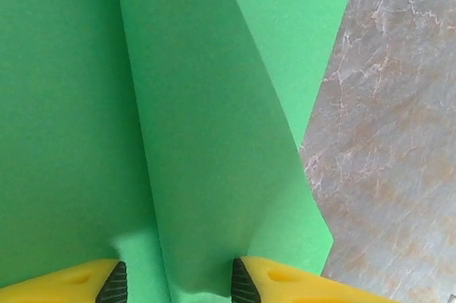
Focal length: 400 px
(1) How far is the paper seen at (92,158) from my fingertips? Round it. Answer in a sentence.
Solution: The gap from the gripper tips to the paper seen at (92,158) is around 4cm.
